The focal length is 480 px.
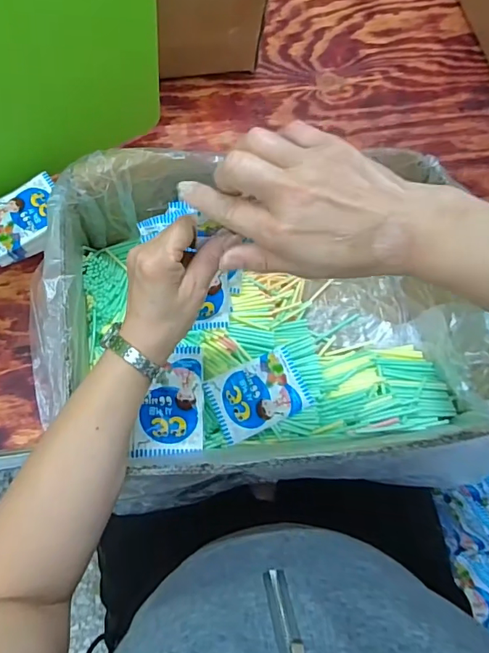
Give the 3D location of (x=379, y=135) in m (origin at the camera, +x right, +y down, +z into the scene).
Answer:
(0.192, -0.283, 0.711)

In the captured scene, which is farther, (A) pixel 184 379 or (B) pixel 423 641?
(A) pixel 184 379

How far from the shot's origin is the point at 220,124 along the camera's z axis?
2.278ft

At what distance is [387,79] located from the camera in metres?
0.76

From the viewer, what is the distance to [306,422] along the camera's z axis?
524 millimetres

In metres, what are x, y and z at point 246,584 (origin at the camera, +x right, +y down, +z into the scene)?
(-0.002, 0.155, 0.322)

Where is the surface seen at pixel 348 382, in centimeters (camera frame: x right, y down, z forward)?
(10.6, 5.5, 55.1)

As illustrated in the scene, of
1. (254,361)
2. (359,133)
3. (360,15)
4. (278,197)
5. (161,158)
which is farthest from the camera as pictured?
(360,15)

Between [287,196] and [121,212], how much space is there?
0.948 feet

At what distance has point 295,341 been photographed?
1.864 feet

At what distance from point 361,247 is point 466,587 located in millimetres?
624

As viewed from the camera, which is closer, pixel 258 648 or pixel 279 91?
pixel 258 648

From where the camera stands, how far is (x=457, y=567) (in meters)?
0.75

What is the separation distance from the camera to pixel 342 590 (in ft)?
1.05

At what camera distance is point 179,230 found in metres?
0.35

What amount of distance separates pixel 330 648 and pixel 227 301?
319 millimetres

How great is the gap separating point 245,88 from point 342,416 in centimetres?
50.6

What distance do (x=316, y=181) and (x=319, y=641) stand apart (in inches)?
9.80

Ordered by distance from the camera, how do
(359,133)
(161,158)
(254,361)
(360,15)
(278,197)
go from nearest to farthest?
(278,197)
(161,158)
(254,361)
(359,133)
(360,15)

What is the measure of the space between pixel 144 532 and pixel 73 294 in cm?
33.1

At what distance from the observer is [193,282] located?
0.36 m

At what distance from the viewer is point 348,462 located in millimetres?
409

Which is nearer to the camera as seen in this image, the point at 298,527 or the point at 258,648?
the point at 258,648
